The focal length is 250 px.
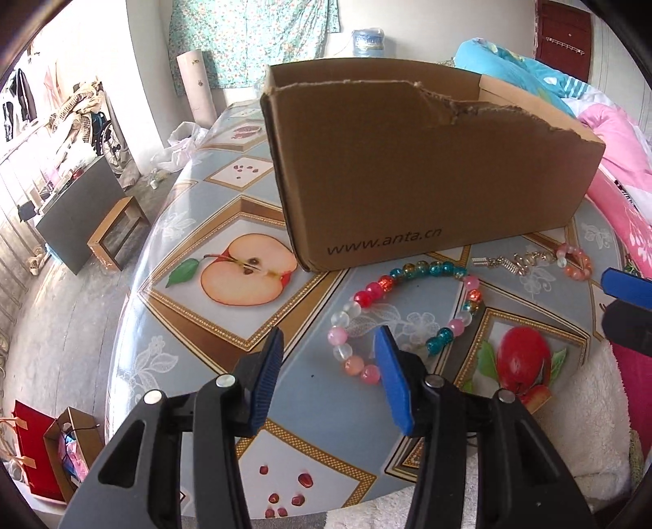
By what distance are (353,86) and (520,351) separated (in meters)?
0.161

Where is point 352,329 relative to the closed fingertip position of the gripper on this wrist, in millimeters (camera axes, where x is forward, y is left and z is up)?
(3, -14, 5)

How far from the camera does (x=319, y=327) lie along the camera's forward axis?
0.135 m

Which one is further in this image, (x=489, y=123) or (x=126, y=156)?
(x=126, y=156)

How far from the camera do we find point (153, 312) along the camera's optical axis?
141 mm

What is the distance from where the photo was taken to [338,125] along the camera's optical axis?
0.083 meters

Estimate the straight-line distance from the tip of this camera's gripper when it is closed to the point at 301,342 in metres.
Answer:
0.013

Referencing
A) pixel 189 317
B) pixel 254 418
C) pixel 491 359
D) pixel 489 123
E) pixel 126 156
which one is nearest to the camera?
pixel 254 418

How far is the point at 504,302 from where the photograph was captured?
0.442ft

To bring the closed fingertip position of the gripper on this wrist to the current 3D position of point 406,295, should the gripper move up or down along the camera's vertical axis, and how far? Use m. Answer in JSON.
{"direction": "up", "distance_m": 0.022}

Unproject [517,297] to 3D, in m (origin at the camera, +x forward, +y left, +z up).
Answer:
(0.136, -0.132, -0.016)

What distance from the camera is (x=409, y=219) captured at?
135 millimetres

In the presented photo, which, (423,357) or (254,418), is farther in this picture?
(423,357)

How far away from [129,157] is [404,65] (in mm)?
2013

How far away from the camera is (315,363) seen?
4.82 inches

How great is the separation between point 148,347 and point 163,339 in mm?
13

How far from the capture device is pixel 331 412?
0.351ft

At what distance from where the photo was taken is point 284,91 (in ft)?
0.224

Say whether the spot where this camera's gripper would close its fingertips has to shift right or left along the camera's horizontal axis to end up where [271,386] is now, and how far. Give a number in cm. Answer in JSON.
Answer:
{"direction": "left", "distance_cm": 2.1}

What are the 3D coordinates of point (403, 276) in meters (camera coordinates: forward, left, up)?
(0.151, -0.048, -0.001)

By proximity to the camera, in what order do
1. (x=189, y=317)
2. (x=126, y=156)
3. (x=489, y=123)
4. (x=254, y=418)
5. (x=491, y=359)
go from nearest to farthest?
1. (x=254, y=418)
2. (x=489, y=123)
3. (x=491, y=359)
4. (x=189, y=317)
5. (x=126, y=156)

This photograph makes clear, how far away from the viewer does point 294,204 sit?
0.111 metres

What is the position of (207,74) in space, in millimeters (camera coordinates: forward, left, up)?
(1285, 904, 1525)

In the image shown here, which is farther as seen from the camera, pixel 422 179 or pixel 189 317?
pixel 189 317

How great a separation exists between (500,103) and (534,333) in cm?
29.1

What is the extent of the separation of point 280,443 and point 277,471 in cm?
1.5

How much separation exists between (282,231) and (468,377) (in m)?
0.156
